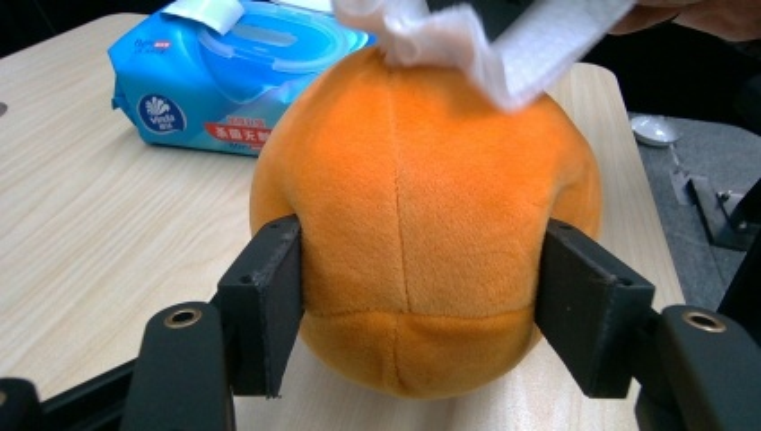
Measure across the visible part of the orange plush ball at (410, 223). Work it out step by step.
Physical span: about 7.1 cm
Edge pixels: (330, 365), (484, 95)
Span in the image = sqrt((484 - 330)^2 + (365 - 95)^2) = 311 px
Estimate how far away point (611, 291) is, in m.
0.067
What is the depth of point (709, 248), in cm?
107.1
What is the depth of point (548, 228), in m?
0.088
